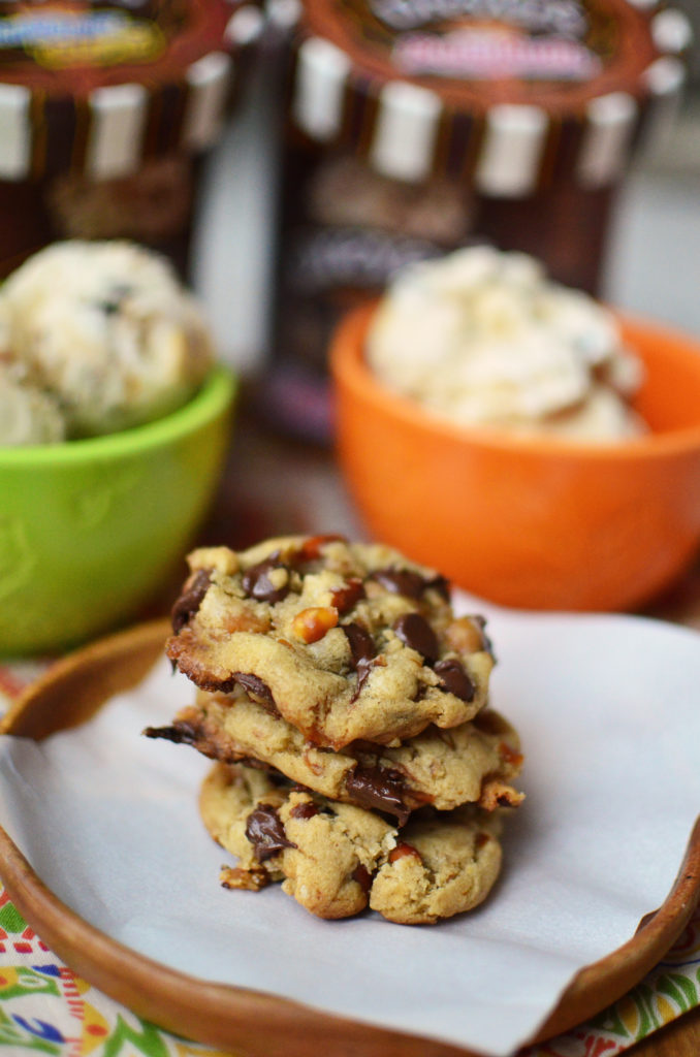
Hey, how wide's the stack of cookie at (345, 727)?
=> 8.5 cm
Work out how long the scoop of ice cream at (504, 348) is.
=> 7.8 cm
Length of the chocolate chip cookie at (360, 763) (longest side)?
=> 7.5 cm
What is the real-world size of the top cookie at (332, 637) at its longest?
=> 6.5 cm
